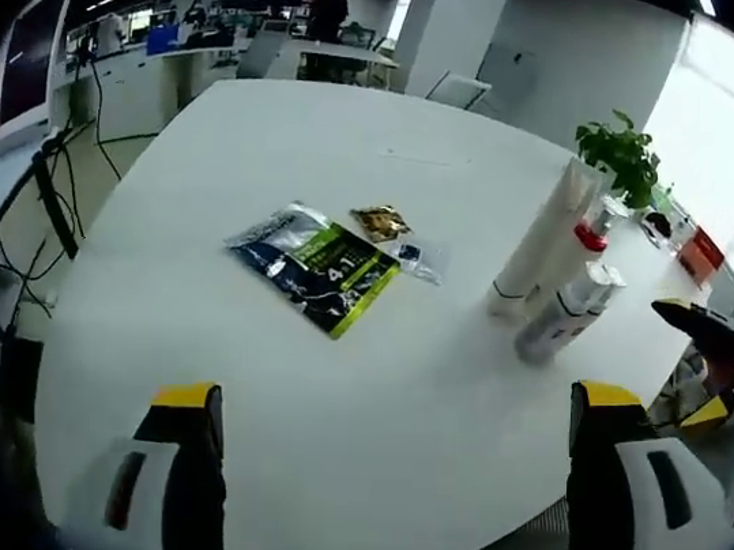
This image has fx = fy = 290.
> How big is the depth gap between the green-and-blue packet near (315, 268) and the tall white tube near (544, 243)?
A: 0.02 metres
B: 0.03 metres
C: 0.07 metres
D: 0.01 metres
C: 0.07 metres
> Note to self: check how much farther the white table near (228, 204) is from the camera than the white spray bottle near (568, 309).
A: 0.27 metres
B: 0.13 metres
B: 0.13 metres
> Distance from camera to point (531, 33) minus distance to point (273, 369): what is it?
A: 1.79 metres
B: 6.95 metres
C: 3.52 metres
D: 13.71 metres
A: 1.79 metres
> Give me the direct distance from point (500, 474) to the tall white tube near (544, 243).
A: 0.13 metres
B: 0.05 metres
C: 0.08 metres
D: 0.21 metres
D: 0.21 metres
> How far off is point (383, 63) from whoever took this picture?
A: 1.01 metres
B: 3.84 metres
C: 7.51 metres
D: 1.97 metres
D: 1.97 metres
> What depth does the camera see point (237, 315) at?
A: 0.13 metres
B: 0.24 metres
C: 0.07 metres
B: 0.24 metres
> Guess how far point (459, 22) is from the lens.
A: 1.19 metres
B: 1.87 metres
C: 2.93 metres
B: 1.87 metres
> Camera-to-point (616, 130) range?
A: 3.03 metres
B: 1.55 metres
B: 1.55 metres
